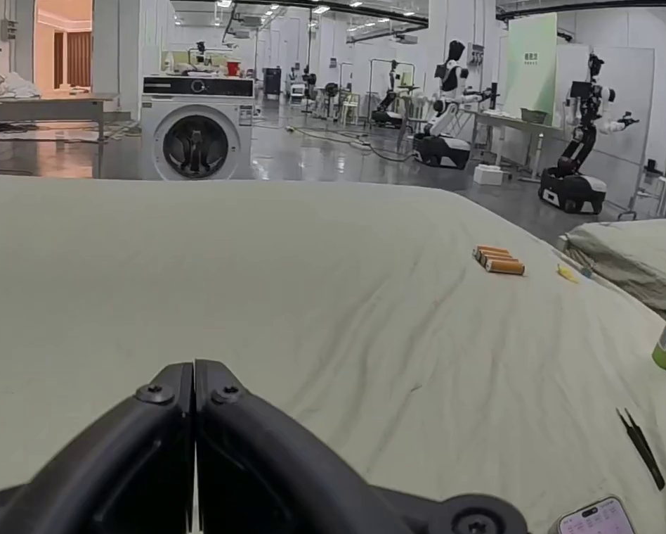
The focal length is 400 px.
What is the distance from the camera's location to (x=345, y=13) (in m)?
6.802

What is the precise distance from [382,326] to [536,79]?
17.570 feet

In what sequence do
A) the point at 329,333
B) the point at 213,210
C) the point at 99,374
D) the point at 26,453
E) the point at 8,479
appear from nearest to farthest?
the point at 8,479 → the point at 26,453 → the point at 99,374 → the point at 329,333 → the point at 213,210

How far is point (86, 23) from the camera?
5019 mm

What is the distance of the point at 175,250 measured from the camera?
58.5 cm

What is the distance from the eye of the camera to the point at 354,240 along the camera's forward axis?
28.90 inches

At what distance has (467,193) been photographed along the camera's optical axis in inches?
148.34

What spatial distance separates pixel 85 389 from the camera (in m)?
0.304

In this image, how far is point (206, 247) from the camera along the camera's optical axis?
614 mm

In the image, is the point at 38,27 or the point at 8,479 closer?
the point at 8,479

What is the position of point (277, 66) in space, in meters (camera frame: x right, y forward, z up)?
(-0.918, 6.964, 3.807)

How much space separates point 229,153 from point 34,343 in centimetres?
176.2

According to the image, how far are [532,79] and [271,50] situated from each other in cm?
479.4

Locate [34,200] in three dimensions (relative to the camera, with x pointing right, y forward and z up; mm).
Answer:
(-625, 671, 125)

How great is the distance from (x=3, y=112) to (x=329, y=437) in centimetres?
216.0

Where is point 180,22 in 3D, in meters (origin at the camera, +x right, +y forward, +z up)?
(-2.692, 6.203, 4.641)

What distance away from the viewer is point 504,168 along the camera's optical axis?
525.6 centimetres

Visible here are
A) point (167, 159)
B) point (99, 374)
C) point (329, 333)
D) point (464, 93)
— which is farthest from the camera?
point (464, 93)

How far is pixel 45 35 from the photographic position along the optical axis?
4830mm

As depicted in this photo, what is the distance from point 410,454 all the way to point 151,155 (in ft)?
6.334

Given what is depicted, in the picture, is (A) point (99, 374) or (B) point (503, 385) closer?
(A) point (99, 374)

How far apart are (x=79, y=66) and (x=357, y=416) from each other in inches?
294.92

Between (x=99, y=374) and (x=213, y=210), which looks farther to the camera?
(x=213, y=210)
